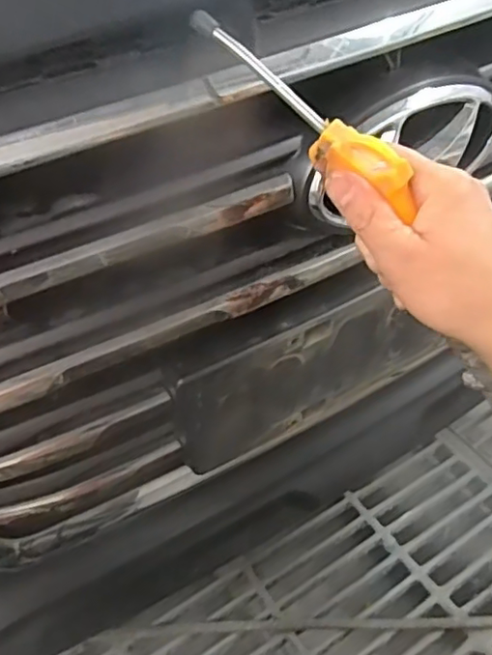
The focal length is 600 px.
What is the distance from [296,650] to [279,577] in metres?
0.12

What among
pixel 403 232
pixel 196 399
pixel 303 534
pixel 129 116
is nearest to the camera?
pixel 403 232

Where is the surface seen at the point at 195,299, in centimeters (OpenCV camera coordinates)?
(-3.6, -2.1, 43.4)

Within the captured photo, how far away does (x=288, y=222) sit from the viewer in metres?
0.44

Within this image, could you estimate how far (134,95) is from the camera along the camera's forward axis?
13.46 inches

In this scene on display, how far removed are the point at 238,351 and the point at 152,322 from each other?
80 mm

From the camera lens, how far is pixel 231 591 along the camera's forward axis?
984mm

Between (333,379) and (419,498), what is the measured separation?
24.82 inches

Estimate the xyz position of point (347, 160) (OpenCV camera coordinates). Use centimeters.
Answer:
(5.4, -8.8, 31.8)

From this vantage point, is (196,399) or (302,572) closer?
(196,399)

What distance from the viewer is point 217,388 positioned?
1.570ft

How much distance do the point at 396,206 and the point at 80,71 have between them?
0.18 m

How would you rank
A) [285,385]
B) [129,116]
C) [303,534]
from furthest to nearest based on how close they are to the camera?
[303,534]
[285,385]
[129,116]

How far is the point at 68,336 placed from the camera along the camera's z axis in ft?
1.33

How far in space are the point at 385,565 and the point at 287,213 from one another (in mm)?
766

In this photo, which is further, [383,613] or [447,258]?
[383,613]

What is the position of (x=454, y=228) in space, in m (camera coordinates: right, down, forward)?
(0.110, -0.052, 0.316)

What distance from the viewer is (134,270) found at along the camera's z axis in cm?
42.1

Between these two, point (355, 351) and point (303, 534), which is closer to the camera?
point (355, 351)

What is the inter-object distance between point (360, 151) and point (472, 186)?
0.208 ft

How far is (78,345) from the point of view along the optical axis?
410 mm

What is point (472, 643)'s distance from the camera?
0.86m

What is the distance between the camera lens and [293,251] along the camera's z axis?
449mm
